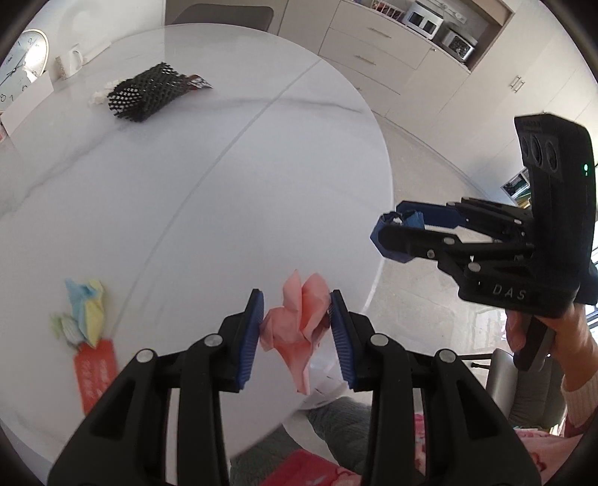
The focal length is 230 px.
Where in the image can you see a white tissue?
(99, 97)

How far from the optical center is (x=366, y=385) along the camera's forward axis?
0.063 m

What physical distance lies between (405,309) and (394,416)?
1.289 metres

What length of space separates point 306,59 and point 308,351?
2.235ft

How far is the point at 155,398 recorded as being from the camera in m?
0.051

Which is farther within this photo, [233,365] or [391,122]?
[391,122]

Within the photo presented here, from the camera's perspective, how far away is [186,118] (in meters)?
0.289

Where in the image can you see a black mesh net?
[146,93]

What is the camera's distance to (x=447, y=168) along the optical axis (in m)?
1.916

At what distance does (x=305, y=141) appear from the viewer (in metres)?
0.326

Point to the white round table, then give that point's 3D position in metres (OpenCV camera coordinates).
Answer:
[186,194], at (-0.124, -0.057, 0.242)

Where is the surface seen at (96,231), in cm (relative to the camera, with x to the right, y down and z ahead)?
(-22.9, -1.4, 19.3)

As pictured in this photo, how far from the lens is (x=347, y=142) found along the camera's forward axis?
35.2cm

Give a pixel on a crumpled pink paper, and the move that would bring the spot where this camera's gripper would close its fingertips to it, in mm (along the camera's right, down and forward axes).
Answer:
(299, 329), offset (2, 6, -26)

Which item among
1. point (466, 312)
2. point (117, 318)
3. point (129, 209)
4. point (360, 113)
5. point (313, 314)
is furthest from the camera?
point (466, 312)

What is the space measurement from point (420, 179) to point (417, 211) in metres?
1.822

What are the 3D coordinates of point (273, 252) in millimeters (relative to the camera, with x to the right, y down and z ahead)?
(-22, 9, 242)

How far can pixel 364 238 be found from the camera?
0.281 meters

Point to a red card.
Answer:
(97, 374)

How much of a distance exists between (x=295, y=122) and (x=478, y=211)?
0.301 metres

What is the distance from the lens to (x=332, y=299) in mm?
110

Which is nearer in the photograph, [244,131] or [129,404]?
[129,404]

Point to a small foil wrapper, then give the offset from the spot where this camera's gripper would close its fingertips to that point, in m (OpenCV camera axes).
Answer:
(197, 82), offset (-0.167, -0.314, 0.170)
